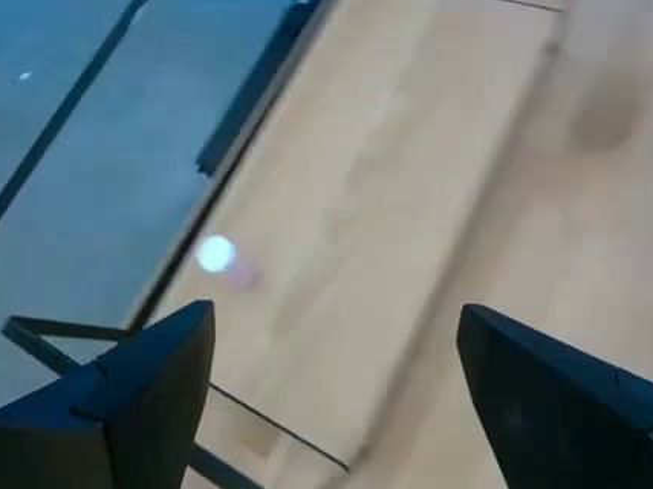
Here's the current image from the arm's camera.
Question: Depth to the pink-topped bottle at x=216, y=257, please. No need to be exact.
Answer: Estimated at 35 cm.

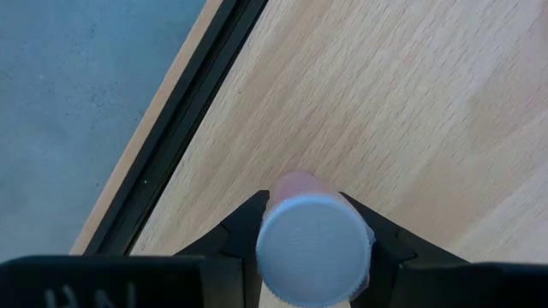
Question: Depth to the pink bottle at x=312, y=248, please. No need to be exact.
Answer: Estimated at 6 cm.

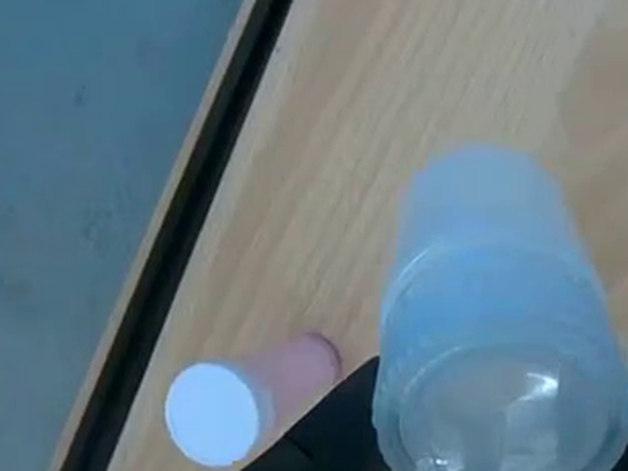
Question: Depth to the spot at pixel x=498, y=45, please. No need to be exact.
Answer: Estimated at 20 cm.

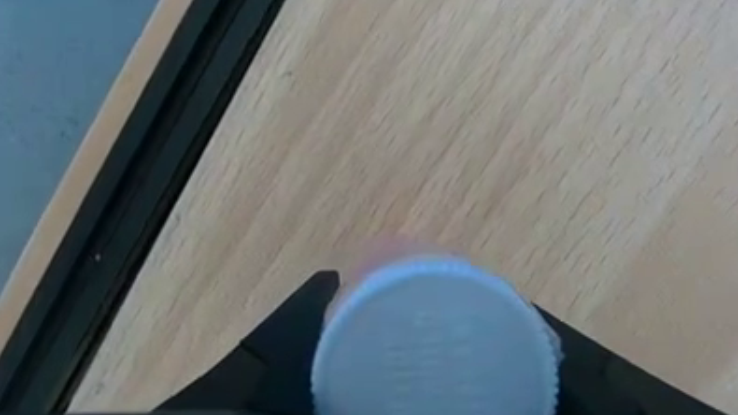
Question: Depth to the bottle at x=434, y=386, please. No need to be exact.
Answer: Estimated at 6 cm.

